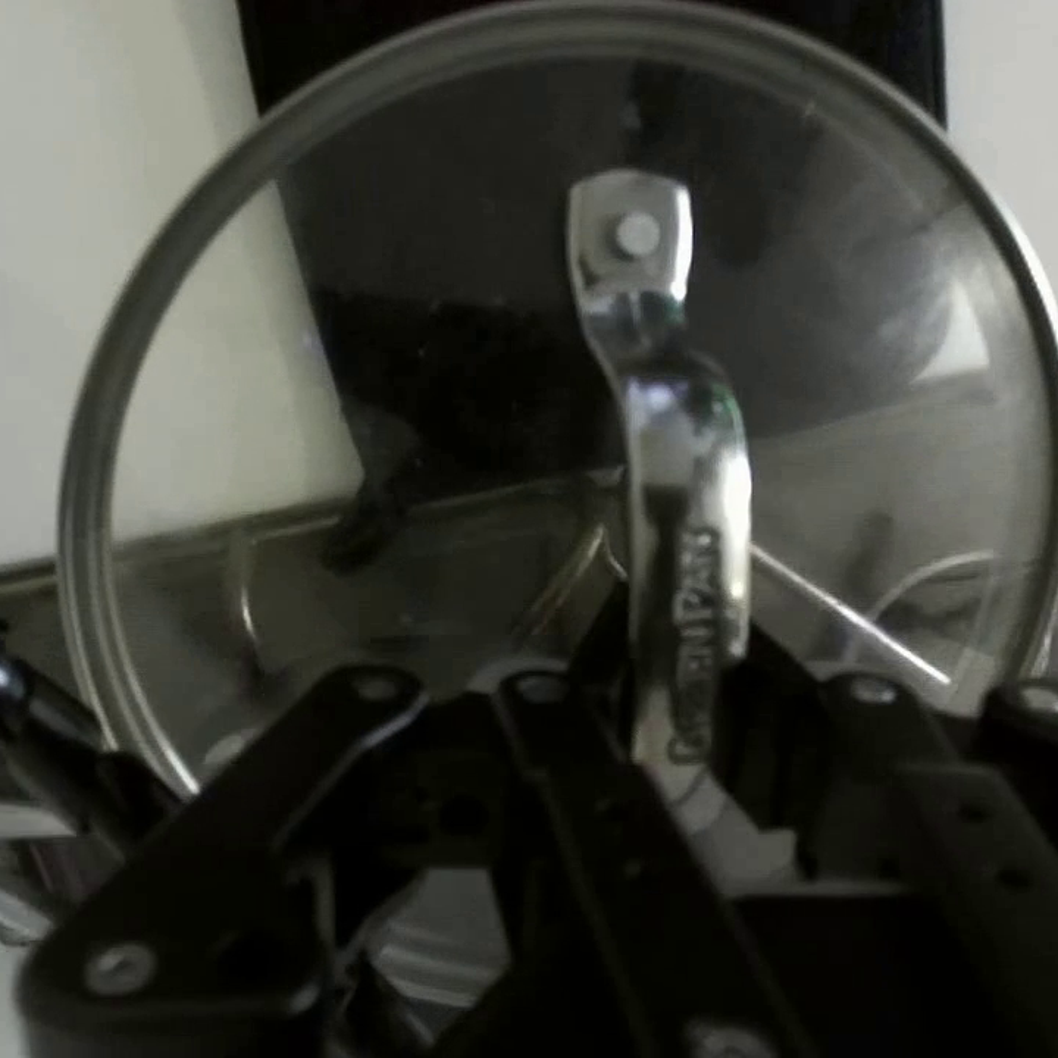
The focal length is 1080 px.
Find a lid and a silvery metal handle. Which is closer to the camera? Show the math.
Lid: pixel (905, 343), depth ≈ 18.4 cm
Silvery metal handle: pixel (632, 225), depth ≈ 15.9 cm
Comparison: 15.9 < 18.4
Closer: silvery metal handle
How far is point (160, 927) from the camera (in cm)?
8.7
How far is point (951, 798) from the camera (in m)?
0.098
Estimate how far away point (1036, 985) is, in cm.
7.3
